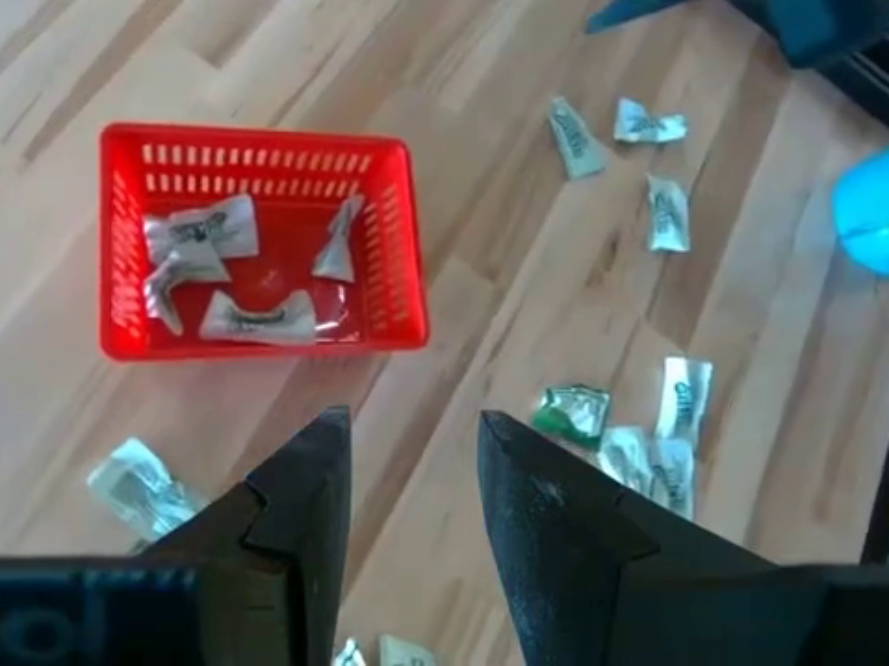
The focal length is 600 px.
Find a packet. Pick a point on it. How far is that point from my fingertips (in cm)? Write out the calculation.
Where the fingertips would meet: at (423, 442), depth ≈ 11.0 cm
Packet: at (283, 325), depth ≈ 33.0 cm
Ahead = object depth − fingertip depth = 33.0 − 11.0 = 22.0 cm
Right of the fingertips ≈ -5.6 cm
Down from the fingertips ≈ -2.6 cm
Straight-line distance = √(ahead² + right² + down²) = √(22.0² + (-5.6)² + (-2.6)²) = 22.8 cm
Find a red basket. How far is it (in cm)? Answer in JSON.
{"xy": [175, 167], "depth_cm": 30.7}
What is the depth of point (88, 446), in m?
0.30
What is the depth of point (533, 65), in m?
0.43
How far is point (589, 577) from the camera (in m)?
0.07
